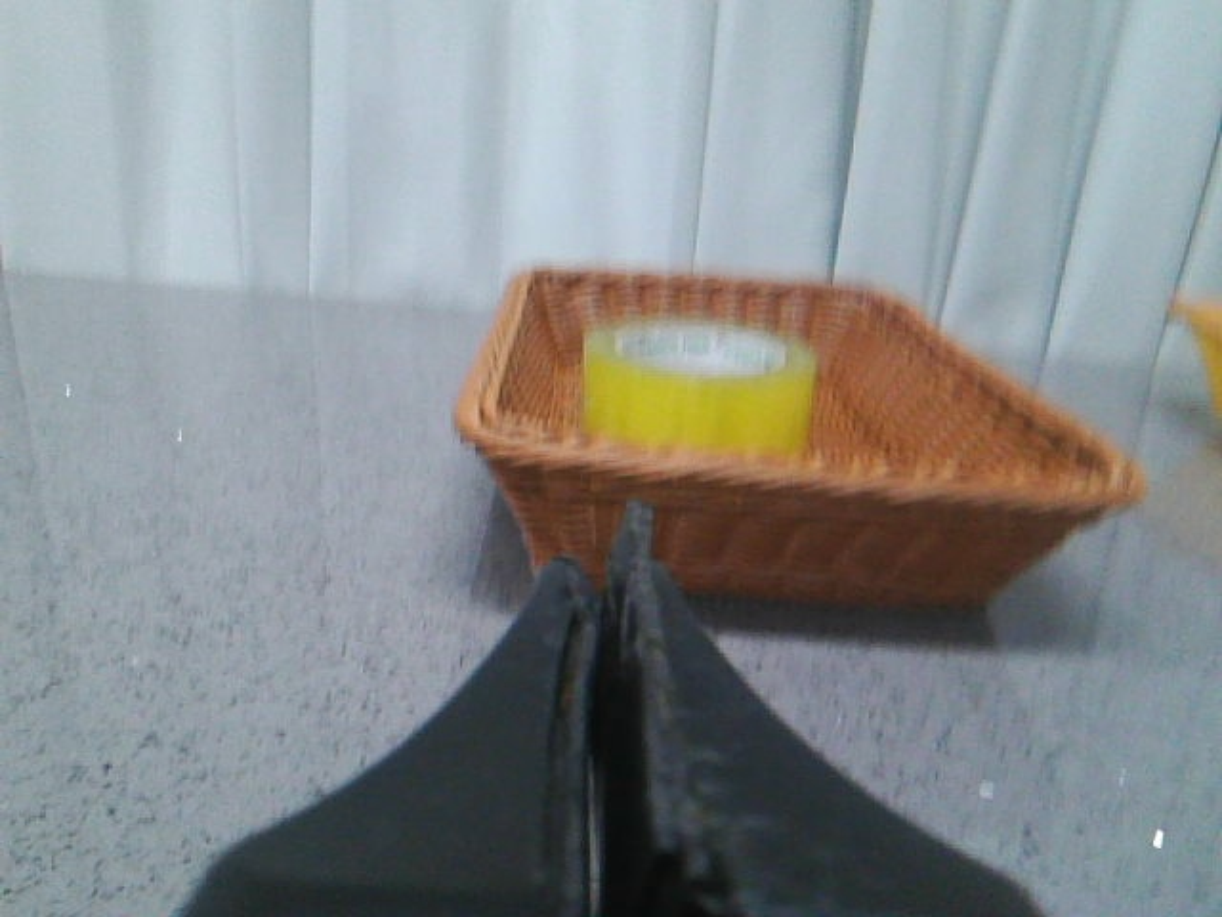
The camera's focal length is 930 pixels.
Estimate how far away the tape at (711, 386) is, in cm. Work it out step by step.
Real span: about 10.3 cm
Edges: (586, 376), (812, 394)
Apparent span = sqrt((812 - 586)^2 + (394 - 376)^2) = 227 px
Depth = focal length * real span / apparent span = 930 * 10.3 / 227 = 42.2 cm
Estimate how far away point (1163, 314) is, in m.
0.785
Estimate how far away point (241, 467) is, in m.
0.432
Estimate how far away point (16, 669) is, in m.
0.279
